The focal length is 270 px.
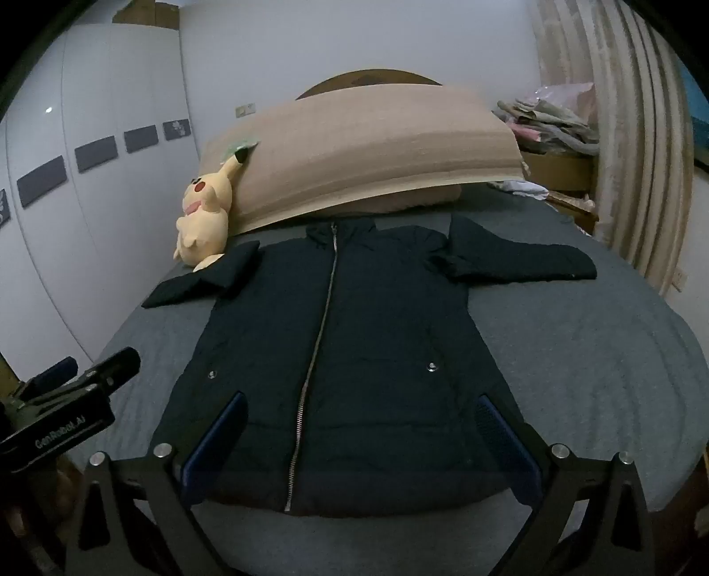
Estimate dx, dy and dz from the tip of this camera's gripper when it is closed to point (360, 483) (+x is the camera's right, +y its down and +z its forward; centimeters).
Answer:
(0.1, 11.6, 7.7)

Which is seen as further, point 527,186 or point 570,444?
point 527,186

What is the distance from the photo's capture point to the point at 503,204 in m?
0.81

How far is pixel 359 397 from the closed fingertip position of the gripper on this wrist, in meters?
0.17

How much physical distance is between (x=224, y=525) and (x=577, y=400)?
0.42 metres

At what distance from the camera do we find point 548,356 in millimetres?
305

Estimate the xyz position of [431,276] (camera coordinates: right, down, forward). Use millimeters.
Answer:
(131, -61, 468)

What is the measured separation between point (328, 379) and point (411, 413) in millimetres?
107

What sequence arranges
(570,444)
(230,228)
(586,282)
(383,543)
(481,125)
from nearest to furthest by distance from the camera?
(383,543), (570,444), (586,282), (481,125), (230,228)

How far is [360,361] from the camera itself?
1.086 ft

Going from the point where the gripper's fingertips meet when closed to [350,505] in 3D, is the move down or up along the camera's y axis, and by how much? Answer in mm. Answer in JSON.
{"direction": "down", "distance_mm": 131}

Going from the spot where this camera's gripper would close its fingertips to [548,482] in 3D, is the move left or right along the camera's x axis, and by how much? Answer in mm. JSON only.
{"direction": "right", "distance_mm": 52}

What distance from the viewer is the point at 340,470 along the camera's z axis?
218mm

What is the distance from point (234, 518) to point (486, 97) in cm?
221.2

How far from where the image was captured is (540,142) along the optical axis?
0.97 m

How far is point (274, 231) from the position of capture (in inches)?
31.32

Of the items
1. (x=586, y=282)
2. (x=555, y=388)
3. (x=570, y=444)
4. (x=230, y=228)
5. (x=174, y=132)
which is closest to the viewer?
(x=570, y=444)

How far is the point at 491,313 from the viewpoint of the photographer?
387mm

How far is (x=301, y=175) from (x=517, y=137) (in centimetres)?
114.2

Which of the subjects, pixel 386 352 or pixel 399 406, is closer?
pixel 399 406

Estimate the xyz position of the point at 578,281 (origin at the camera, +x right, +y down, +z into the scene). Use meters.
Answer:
(0.452, -0.061, 0.421)

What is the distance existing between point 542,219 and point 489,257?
0.47 metres

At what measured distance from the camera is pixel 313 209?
0.77m

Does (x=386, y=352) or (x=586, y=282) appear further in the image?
(x=586, y=282)

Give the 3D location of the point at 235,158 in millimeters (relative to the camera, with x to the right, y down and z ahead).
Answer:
(-381, -476, 690)

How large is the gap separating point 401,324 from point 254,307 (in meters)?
0.26

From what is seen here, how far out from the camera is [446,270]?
0.46 metres
